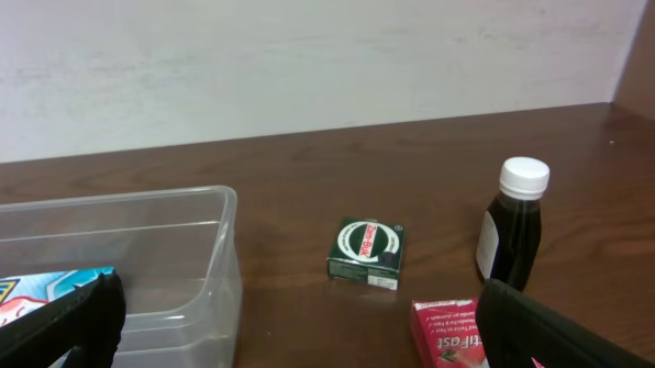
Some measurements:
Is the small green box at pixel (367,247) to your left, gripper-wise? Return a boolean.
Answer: false
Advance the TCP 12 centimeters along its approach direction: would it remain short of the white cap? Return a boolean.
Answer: true
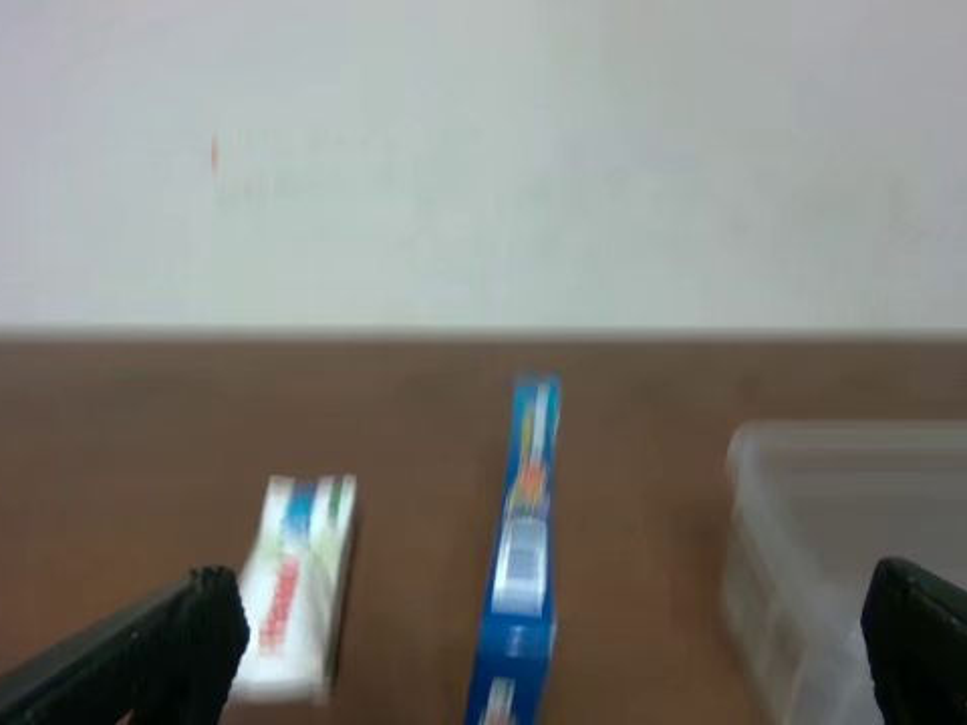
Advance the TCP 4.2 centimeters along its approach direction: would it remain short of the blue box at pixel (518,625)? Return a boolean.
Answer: true
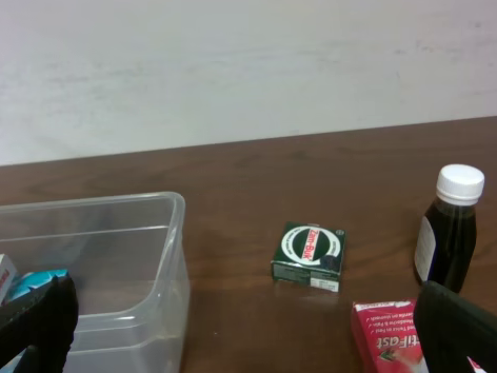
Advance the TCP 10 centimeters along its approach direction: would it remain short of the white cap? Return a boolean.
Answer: true
